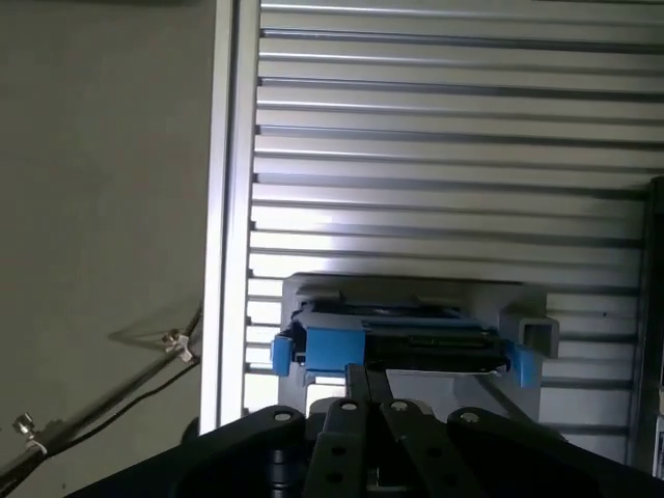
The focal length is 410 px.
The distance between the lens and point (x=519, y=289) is 13.3 inches.
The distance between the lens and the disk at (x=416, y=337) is 7.7 inches.
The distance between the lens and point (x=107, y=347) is 45.7 inches.
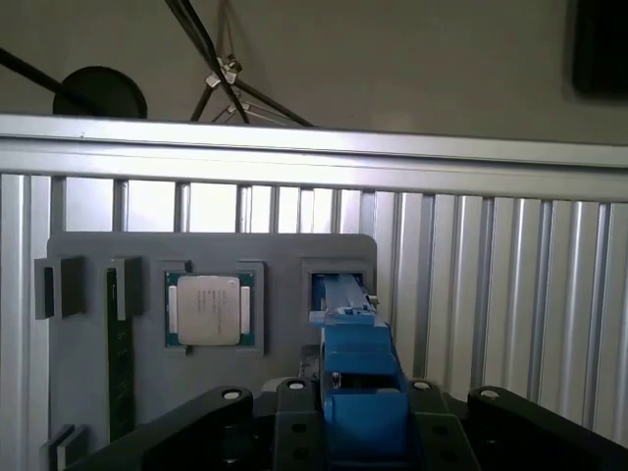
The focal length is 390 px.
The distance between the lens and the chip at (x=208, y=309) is 9.3 inches.
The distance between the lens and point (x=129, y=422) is 9.4 inches.
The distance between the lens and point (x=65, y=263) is 8.9 inches.
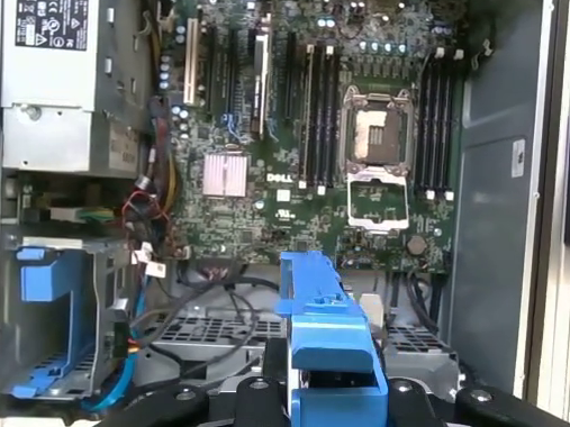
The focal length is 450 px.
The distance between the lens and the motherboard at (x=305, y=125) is 18.7 inches.
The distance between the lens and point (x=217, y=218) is 18.8 inches.
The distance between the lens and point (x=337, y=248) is 19.1 inches.
